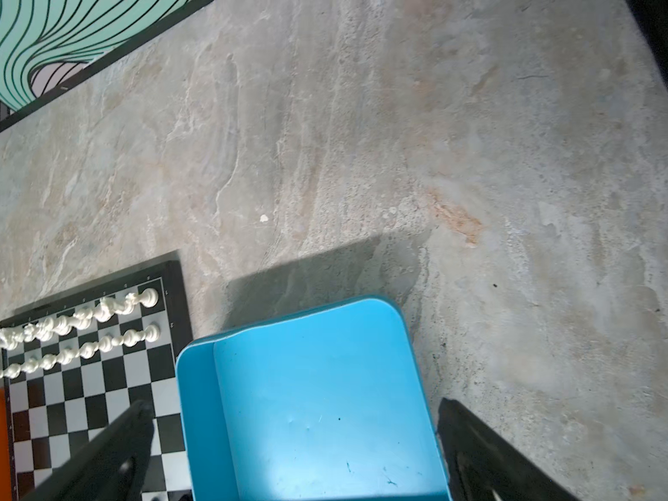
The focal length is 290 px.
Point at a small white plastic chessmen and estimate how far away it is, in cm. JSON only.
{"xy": [13, 335], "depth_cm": 35.5}
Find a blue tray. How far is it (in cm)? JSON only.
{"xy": [308, 424], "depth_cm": 25.6}
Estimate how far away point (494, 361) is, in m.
0.220
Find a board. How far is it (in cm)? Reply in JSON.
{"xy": [64, 402], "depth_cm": 33.1}
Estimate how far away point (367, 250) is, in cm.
25.7
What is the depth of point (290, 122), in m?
0.291
